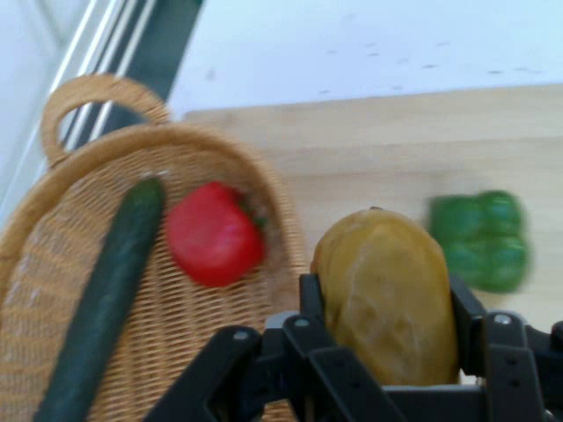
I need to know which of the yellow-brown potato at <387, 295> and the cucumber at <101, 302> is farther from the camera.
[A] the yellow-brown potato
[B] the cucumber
B
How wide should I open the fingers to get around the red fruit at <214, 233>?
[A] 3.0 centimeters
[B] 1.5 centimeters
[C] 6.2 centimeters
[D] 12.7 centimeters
C
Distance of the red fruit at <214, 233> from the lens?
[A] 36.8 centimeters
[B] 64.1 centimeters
A
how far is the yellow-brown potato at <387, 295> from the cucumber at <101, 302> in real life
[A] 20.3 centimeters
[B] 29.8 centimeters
B
